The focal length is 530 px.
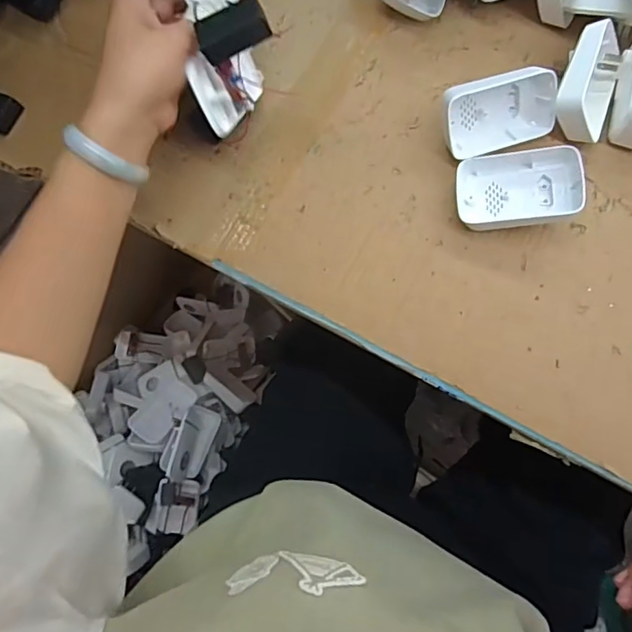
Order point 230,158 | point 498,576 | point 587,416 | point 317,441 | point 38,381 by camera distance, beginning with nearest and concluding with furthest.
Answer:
point 38,381 < point 587,416 < point 230,158 < point 498,576 < point 317,441

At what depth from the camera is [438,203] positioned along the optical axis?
1.418 ft

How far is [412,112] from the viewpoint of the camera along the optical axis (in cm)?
45.1

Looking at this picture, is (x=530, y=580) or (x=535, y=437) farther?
(x=530, y=580)

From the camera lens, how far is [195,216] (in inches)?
17.91

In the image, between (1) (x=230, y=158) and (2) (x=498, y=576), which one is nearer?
(1) (x=230, y=158)

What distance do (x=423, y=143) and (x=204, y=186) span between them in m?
0.193

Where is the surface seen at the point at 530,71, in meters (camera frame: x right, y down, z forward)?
(0.172, -0.196, 0.390)

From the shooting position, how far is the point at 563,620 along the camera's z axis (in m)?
0.461

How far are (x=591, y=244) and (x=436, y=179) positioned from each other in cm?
14.2

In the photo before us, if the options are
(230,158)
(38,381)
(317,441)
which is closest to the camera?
(38,381)

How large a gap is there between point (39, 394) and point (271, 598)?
199 millimetres

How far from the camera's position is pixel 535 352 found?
40.5cm

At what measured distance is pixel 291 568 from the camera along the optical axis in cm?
28.2

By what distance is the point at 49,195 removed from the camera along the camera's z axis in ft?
1.188

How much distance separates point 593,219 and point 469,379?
0.572 ft

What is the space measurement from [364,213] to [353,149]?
0.060 m

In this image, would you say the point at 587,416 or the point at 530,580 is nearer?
the point at 587,416

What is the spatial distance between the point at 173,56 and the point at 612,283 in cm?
37.5

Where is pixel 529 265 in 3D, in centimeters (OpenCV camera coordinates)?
(17.6, -4.2, 41.7)

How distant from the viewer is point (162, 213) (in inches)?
18.01

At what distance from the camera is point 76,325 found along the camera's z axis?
0.401m

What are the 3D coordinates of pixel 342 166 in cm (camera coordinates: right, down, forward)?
(2.4, -13.1, 45.0)
